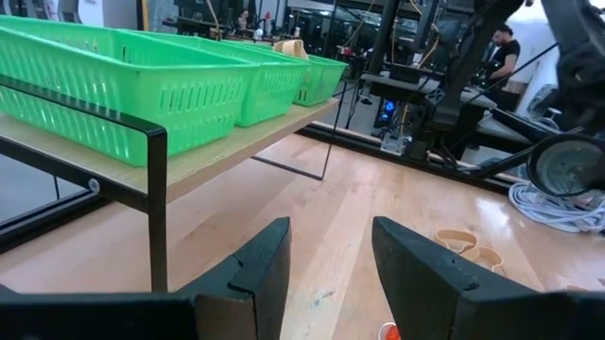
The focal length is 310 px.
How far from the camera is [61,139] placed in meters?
0.175

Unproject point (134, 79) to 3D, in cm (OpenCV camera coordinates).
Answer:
(-7.7, -4.2, 13.7)

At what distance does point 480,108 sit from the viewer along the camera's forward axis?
94.9 cm

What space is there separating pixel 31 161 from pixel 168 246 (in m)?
0.179

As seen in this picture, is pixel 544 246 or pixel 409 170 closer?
pixel 544 246

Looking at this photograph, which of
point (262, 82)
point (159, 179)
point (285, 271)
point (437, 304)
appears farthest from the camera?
point (262, 82)

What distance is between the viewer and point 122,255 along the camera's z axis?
0.298 meters

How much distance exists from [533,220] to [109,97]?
0.657 m

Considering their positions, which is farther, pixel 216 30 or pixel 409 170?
pixel 216 30

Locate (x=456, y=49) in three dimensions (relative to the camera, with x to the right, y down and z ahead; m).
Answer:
(0.296, -0.243, 0.596)

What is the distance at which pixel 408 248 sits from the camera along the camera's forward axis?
3.04 inches

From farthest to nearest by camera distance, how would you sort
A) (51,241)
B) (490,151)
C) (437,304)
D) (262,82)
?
(490,151), (51,241), (262,82), (437,304)

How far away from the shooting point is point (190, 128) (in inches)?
7.38

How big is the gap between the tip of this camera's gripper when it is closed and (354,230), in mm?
315

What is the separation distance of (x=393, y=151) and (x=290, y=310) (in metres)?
0.507

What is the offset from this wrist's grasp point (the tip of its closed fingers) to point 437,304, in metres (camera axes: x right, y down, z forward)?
(0.018, 0.009, -0.045)

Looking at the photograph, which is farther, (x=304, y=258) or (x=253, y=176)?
(x=253, y=176)

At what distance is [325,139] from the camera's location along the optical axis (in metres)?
0.737

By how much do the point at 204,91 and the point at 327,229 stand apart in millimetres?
270

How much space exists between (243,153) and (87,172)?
0.099 m

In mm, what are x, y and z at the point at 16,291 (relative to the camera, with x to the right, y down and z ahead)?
(-230, 94, 242)

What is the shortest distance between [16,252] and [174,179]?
236 millimetres

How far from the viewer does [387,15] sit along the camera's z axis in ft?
3.644

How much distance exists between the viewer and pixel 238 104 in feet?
0.749

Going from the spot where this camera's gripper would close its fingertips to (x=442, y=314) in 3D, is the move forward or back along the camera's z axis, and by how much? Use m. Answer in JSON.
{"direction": "back", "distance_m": 0.047}

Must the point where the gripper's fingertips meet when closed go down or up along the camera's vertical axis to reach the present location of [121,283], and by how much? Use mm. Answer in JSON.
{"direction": "down", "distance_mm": 79}

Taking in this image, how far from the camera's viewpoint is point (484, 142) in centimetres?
96.1
